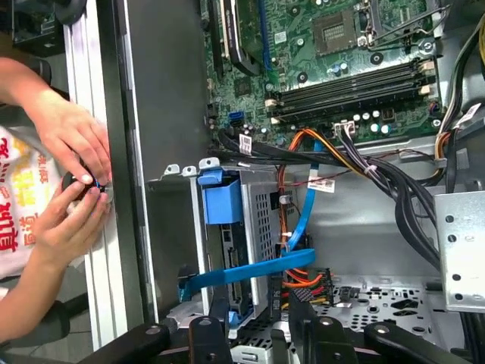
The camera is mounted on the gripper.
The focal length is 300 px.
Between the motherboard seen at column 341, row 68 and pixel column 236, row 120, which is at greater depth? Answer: Pixel column 236, row 120 is farther.
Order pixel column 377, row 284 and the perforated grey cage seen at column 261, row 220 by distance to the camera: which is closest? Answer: Going with the perforated grey cage seen at column 261, row 220.
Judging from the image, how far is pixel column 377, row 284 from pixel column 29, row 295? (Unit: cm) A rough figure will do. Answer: That's roughly 58 cm.
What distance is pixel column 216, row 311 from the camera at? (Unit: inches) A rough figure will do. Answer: It's 5 in away.
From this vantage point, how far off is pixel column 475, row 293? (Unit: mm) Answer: 149 mm, roughly.
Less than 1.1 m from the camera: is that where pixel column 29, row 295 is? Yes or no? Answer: Yes
